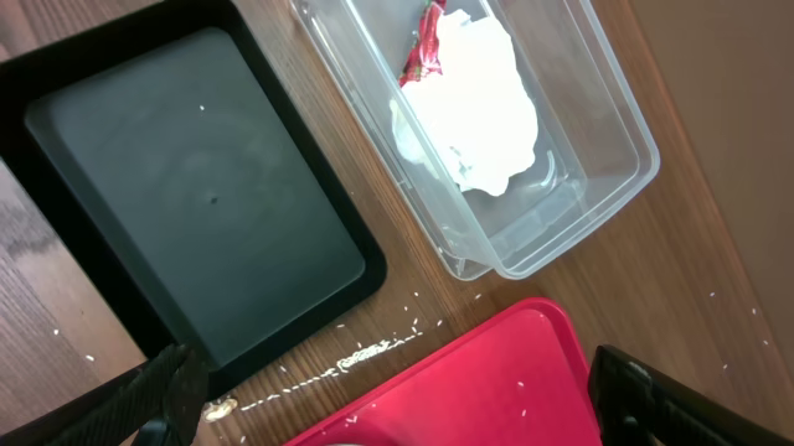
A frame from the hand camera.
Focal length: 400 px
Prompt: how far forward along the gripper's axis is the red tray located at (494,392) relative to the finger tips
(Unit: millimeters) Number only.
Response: 219

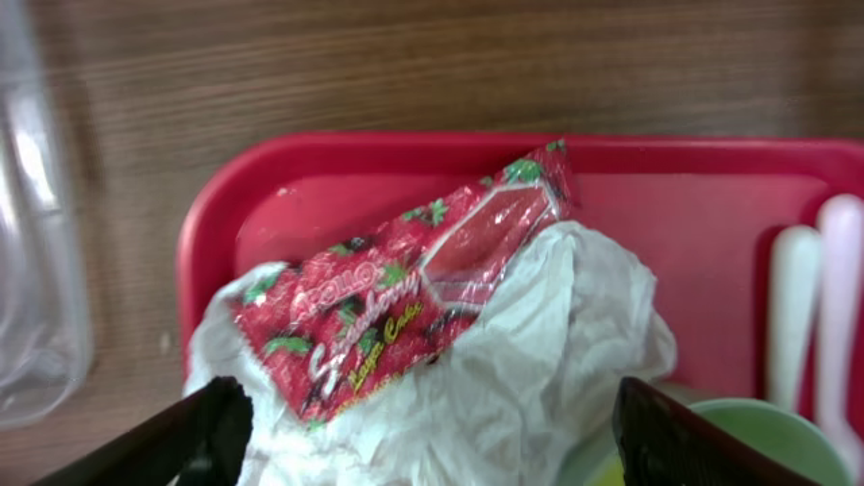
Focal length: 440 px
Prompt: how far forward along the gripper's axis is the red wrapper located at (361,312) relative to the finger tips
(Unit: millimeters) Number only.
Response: 62

